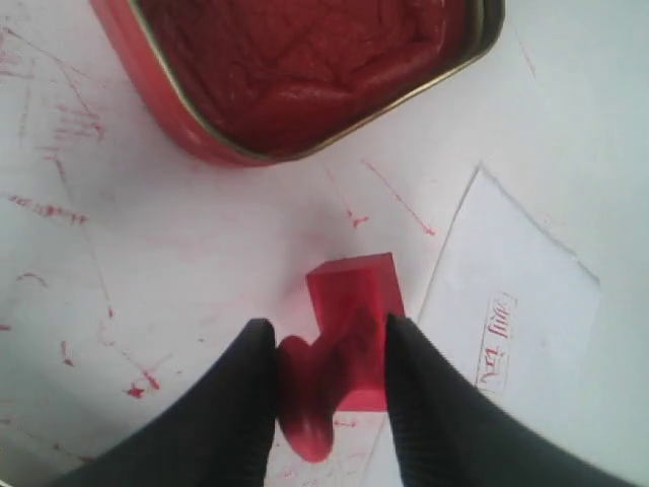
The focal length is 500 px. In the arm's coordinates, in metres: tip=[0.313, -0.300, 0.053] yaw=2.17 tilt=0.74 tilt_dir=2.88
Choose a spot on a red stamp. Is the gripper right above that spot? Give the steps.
Red stamp: pixel (499, 324)
Where the gripper would land: (329, 353)
Offset right in the image ~ 0.106 m
Offset up in the image ~ -0.002 m
Image right, in the arm's axes = (cos(yaw), sin(yaw)) = (cos(2.17), sin(2.17)) = (-0.564, 0.826)
Image up, in the arm's axes = (-sin(yaw), cos(yaw)) = (-0.826, -0.564)
Move = offset right * image right + offset up * image up = 0.106 * (-0.564, 0.826) + (-0.002) * (-0.826, -0.564) = (-0.058, 0.089) m
Target = tip + move = (0.313, -0.300) + (-0.058, 0.089) = (0.255, -0.211) m
Distance to move = sqrt((-0.058)**2 + 0.089**2) = 0.106 m
Lined up (within 0.02 m)? 0.106 >= 0.02, so no
